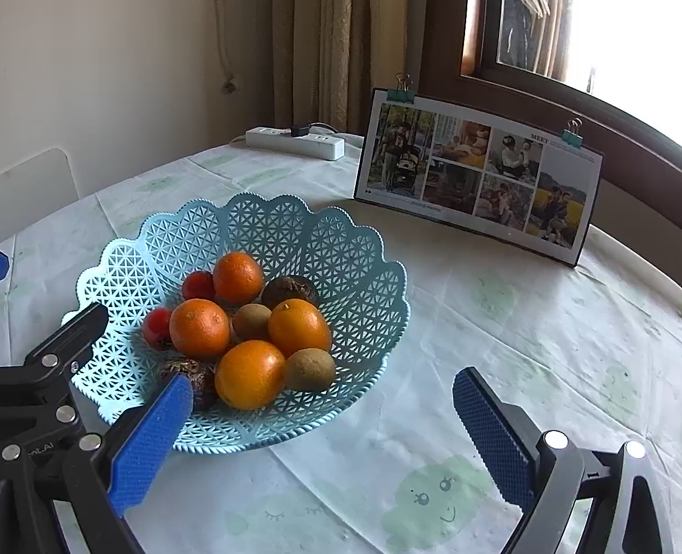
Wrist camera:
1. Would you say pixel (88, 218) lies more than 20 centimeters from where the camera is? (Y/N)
Y.
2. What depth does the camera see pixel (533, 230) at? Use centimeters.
33 centimeters.
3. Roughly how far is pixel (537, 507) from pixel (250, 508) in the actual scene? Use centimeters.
14 centimeters.
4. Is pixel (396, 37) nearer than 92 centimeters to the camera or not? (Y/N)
Y.
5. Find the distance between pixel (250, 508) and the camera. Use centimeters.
13 centimeters.
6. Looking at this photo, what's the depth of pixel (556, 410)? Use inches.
7 inches.
